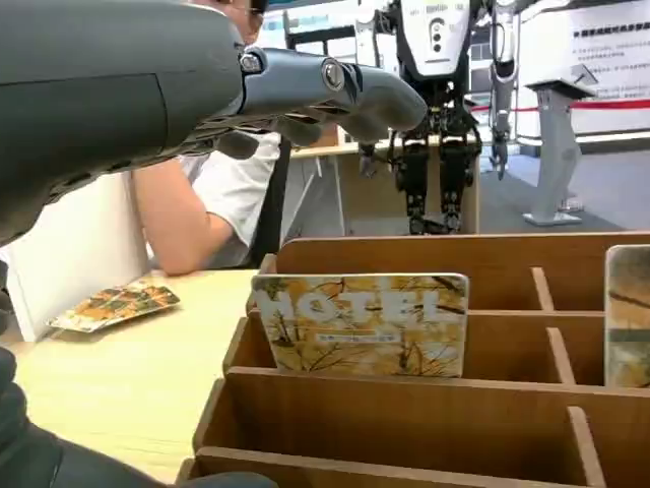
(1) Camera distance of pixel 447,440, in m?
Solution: 0.113
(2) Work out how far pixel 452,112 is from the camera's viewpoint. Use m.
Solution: 1.884
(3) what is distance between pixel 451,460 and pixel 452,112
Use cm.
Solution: 194.3
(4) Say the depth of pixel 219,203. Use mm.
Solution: 518
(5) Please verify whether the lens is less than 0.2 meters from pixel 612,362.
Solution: yes
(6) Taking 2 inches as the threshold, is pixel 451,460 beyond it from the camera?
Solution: yes
